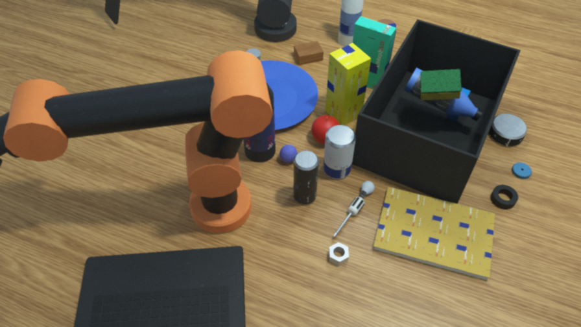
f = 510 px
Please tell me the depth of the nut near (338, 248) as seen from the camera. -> 1074 mm
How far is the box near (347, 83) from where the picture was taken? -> 1189 mm
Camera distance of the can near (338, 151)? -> 1118 mm
